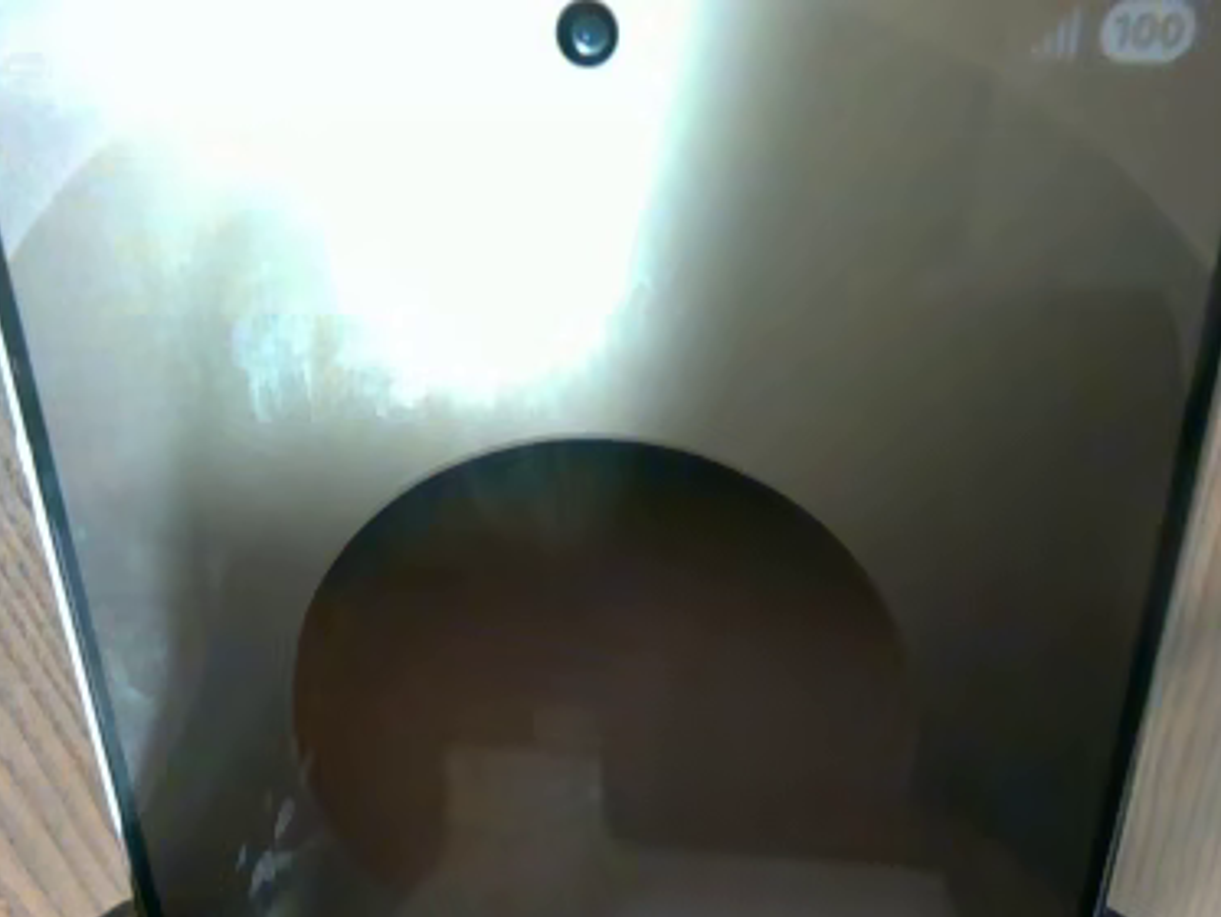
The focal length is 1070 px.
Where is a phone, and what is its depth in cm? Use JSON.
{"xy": [620, 345], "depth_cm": 6.9}
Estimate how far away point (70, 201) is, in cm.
6.6
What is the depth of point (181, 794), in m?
0.082
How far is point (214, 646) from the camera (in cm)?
7.7
